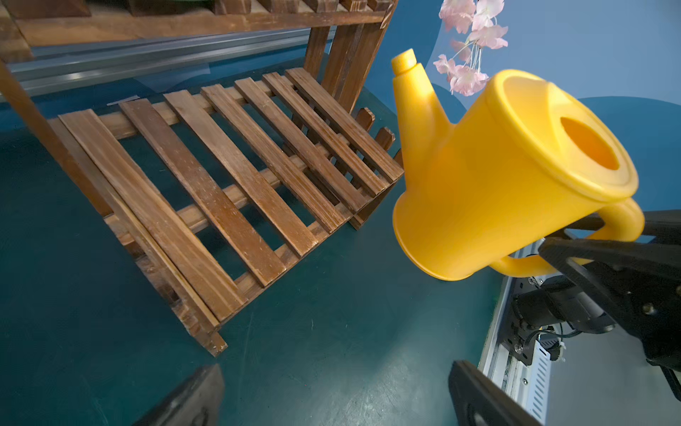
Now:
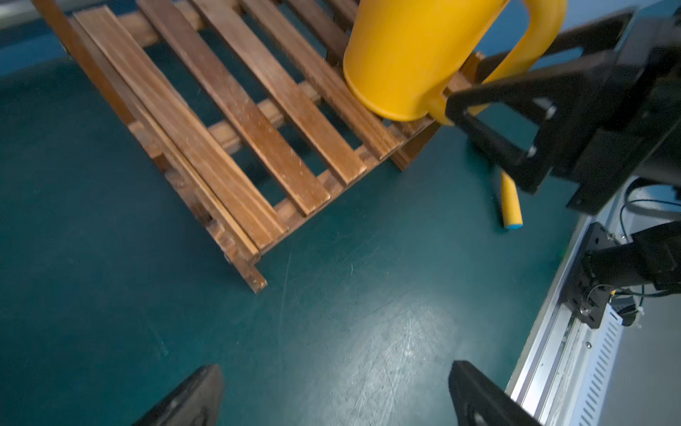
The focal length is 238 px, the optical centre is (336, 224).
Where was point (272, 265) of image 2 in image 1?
[233, 326]
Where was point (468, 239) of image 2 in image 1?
[417, 288]
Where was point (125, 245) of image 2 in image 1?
[75, 315]
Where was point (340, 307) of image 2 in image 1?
[300, 364]
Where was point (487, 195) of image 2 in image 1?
hidden
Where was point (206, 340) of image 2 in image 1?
hidden
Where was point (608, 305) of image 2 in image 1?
[536, 342]
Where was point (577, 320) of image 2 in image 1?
[513, 358]
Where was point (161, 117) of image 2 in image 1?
[135, 205]
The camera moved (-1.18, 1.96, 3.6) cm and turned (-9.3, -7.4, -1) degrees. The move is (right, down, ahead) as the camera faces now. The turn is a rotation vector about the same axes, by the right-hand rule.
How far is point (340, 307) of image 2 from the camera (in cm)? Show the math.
In image 1: (300, 364)
Lens distortion: small, but non-square pixels can throw off triangulation
Estimated depth: about 29.6 cm
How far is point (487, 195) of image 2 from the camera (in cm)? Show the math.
In image 1: hidden, so can't triangulate
Estimated depth: about 42.1 cm
